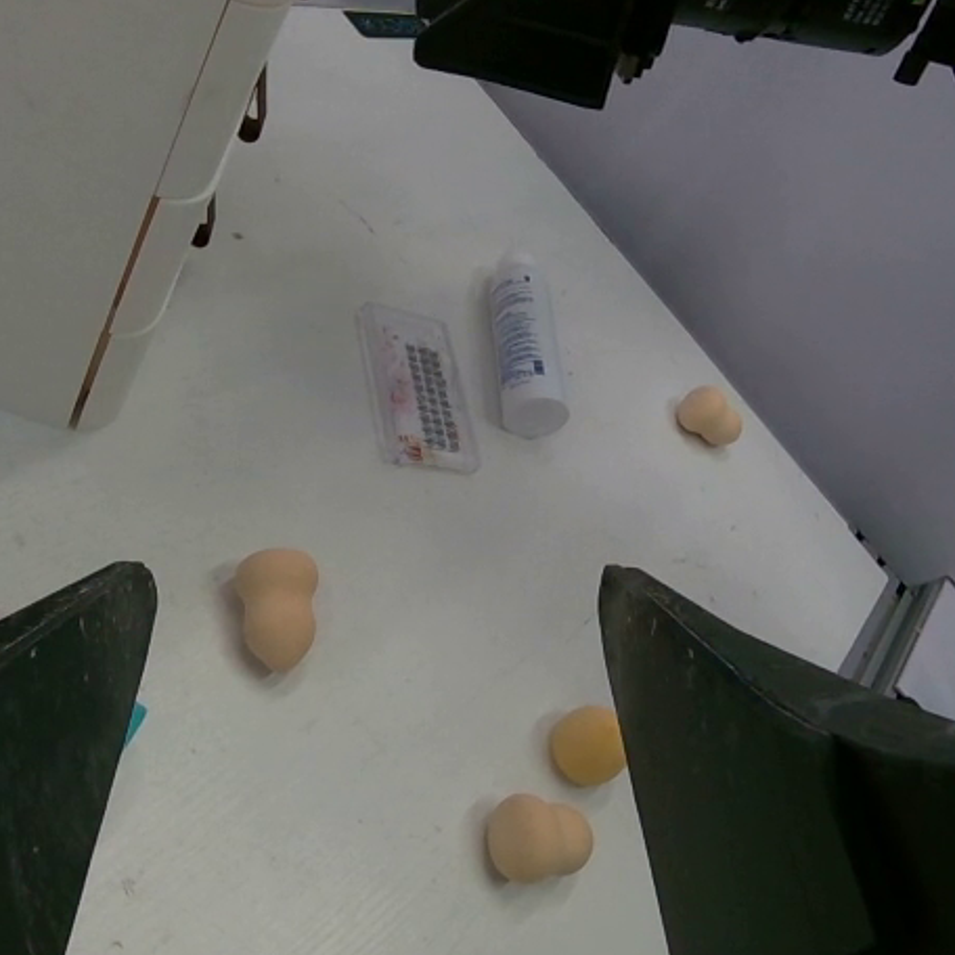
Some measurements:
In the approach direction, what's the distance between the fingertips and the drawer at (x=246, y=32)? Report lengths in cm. 17.9
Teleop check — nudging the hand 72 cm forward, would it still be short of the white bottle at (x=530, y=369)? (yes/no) no
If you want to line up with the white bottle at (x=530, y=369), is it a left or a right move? right
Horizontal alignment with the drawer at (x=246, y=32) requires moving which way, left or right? left
